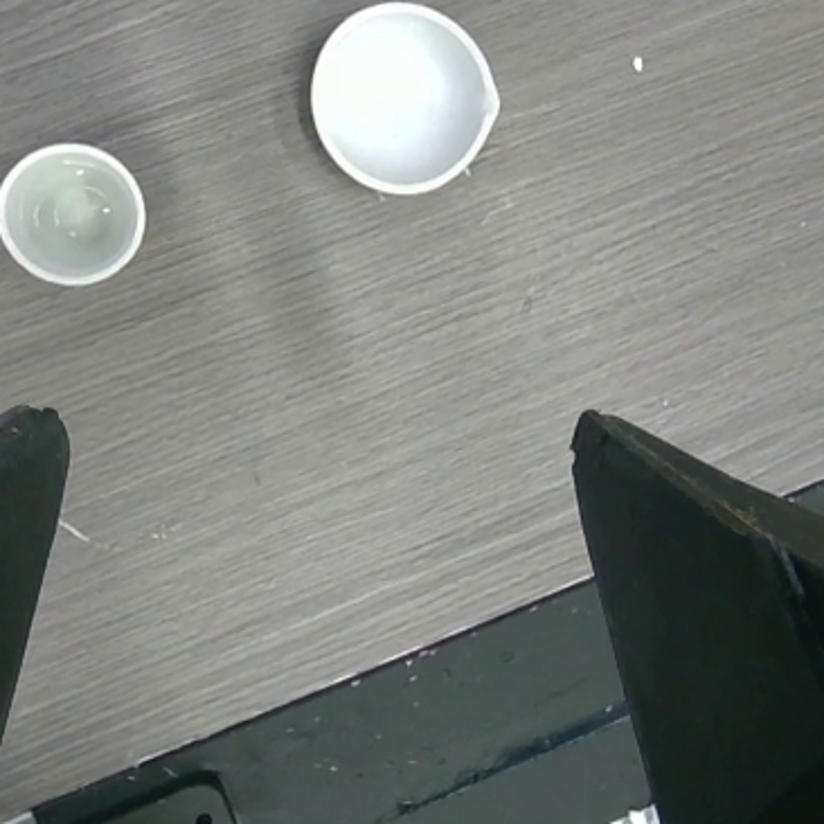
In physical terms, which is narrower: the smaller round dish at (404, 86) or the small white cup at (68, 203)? The small white cup.
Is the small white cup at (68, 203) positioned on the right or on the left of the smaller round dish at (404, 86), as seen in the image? Left.
